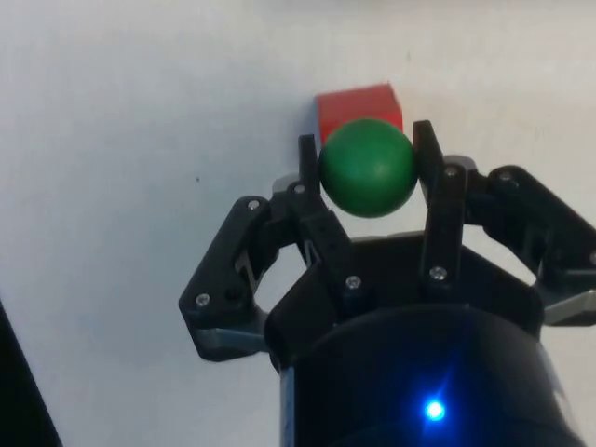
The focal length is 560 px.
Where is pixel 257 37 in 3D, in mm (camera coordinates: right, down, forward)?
(-27, -123, 357)

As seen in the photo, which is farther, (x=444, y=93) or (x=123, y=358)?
(x=123, y=358)

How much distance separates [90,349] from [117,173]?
0.596 ft

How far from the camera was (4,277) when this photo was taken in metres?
0.460

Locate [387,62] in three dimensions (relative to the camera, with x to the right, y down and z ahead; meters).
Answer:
(0.057, -0.110, 0.366)

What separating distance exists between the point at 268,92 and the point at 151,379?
11.63 inches

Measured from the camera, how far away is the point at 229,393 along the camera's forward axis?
1.753 feet

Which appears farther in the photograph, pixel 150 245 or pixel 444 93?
pixel 150 245

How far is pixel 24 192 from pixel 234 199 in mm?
152

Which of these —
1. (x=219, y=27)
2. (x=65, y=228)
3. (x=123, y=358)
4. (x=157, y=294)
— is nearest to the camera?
(x=219, y=27)

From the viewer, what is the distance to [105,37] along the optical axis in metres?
0.357

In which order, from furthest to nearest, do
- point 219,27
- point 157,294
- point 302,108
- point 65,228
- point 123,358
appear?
point 123,358
point 157,294
point 65,228
point 302,108
point 219,27

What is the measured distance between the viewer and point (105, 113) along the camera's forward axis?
38.4 centimetres

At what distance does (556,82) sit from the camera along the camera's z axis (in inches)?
14.69

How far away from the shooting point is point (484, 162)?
40.4 cm

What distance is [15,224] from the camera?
0.432m

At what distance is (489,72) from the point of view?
0.369m

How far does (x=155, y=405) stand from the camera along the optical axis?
543 mm

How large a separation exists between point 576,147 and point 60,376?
47.0 cm

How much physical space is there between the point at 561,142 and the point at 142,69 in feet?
0.943

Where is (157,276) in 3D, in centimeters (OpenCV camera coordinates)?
(-11.5, 3.4, 45.9)

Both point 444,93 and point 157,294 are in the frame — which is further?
point 157,294

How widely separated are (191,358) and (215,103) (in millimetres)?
240
